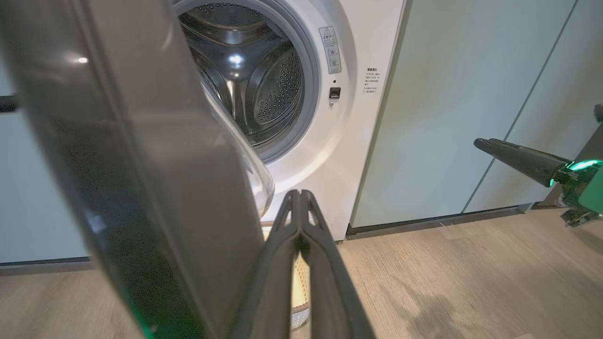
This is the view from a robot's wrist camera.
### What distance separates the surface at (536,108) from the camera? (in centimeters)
56.5 cm

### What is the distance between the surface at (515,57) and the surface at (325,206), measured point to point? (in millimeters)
542 mm

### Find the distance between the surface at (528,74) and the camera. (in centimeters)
50.3 cm

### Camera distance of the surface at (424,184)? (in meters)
0.642 m

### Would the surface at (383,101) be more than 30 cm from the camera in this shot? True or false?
True

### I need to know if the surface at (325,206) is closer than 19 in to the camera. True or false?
False

